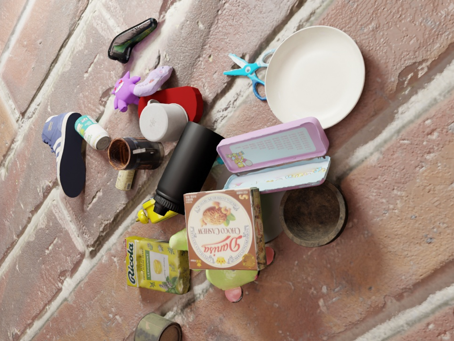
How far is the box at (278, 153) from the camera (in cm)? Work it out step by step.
Edges: (222, 161), (329, 141)
True span ~ 19.7 cm
Span in the image = sqrt((329 - 222)**2 + (161 - 141)**2) = 109 px
Focal length ~ 430 px
Depth = focal length * true span / span in the image = 430 * 19.7 / 109 = 77.7 cm
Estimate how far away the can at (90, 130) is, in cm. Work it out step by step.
Edges: (78, 118), (107, 147)
True span ~ 10.8 cm
Span in the image = sqrt((107 - 78)**2 + (147 - 118)**2) = 41 px
Depth = focal length * true span / span in the image = 430 * 10.8 / 41 = 113.3 cm
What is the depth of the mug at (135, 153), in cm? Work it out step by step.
Edges: (107, 153), (164, 153)
True span ~ 13.1 cm
Span in the image = 164 - 107 = 57 px
Depth = focal length * true span / span in the image = 430 * 13.1 / 57 = 98.8 cm
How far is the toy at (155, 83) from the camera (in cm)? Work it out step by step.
Edges: (136, 96), (171, 66)
True span ~ 10.4 cm
Span in the image = sqrt((171 - 136)**2 + (96 - 66)**2) = 46 px
Depth = focal length * true span / span in the image = 430 * 10.4 / 46 = 97.2 cm
